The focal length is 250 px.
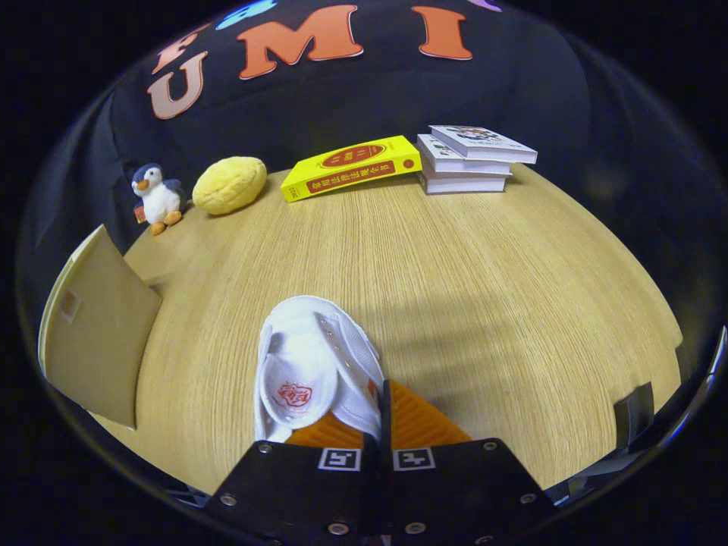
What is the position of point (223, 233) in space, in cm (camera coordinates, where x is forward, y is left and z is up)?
(41.5, 26.7, 8.7)

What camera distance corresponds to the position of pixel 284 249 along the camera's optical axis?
344 millimetres

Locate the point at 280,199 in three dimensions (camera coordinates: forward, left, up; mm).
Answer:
(470, 172, 174)

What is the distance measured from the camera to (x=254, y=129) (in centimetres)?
57.4

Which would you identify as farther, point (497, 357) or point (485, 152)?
point (485, 152)

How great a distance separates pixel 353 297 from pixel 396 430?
182 millimetres

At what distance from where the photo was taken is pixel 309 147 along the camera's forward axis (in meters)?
0.625

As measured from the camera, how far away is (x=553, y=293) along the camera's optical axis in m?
0.217

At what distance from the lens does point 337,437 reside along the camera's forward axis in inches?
3.25

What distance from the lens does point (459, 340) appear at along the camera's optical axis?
0.661ft

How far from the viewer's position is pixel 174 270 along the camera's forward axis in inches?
14.20

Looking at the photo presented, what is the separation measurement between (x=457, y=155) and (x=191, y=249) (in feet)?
1.739

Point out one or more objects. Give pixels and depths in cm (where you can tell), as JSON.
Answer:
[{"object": "white shoe", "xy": [312, 363], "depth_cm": 13.4}, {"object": "yellow book", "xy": [350, 167], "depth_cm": 40.6}, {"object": "small plush penguin", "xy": [156, 199]}, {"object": "round yellow cushion-like toy", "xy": [229, 184], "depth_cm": 41.5}, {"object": "wooden counter", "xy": [491, 288], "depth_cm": 23.9}]

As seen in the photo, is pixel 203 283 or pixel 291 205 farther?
pixel 291 205

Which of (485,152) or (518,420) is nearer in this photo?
(518,420)

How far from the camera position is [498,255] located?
0.275m

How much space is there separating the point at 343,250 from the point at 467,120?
596mm

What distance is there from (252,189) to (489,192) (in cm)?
46.7
